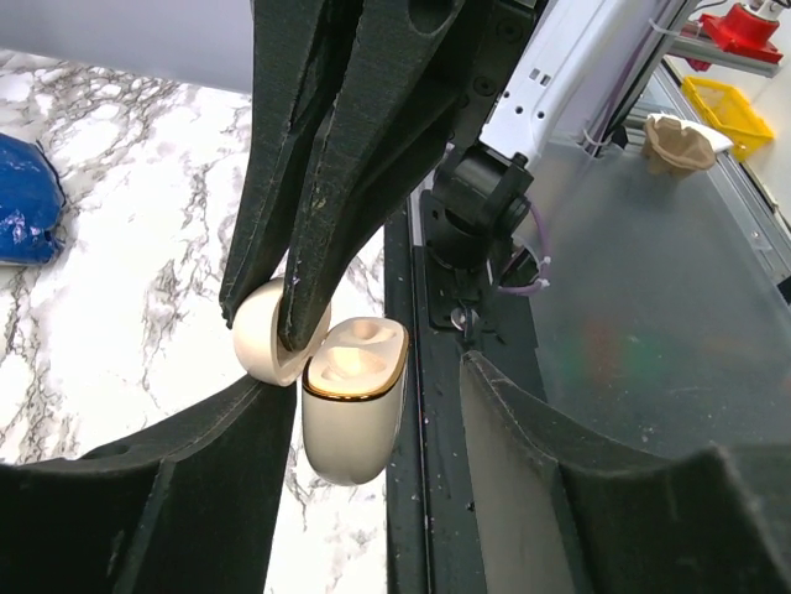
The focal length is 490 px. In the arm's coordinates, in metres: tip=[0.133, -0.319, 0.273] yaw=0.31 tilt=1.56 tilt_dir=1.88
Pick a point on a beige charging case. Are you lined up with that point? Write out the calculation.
Beige charging case: pixel (352, 365)
Spot straight below the gripper: (378, 363)
Gap right in the image ≈ -0.010 m
Gap up in the image ≈ -0.018 m
Image right, in the arm's axes = (cos(yaw), sin(yaw)) = (cos(0.31), sin(0.31)) = (0.952, 0.305)
Image up, in the arm's axes = (-sin(yaw), cos(yaw)) = (-0.305, 0.952)
Move = gap right × image right + gap up × image up = -0.010 × (0.952, 0.305) + (-0.018) × (-0.305, 0.952) = (-0.004, -0.020) m
Goal = tip + move = (0.133, -0.319) + (-0.004, -0.020) = (0.129, -0.339) m
Distance to move = √((-0.004)² + (-0.020)²) = 0.02040 m
Lined up (within 0.02 m)? 0.02040 ≥ 0.02, so no
